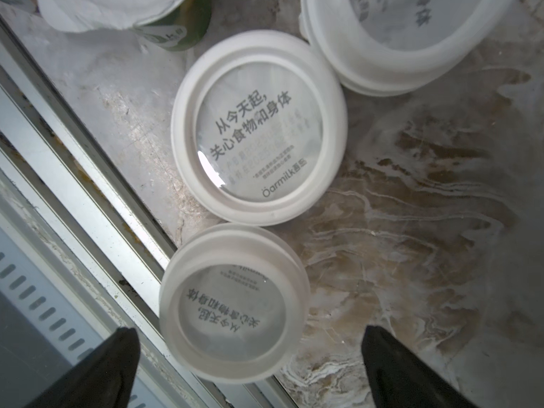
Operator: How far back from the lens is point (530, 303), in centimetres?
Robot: 21.2cm
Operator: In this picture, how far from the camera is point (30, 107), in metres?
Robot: 0.147m
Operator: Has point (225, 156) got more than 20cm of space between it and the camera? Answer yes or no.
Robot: no
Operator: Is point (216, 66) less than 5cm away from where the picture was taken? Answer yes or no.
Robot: no
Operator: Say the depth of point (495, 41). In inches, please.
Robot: 6.4in
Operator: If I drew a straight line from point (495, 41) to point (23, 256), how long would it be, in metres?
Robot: 0.355m
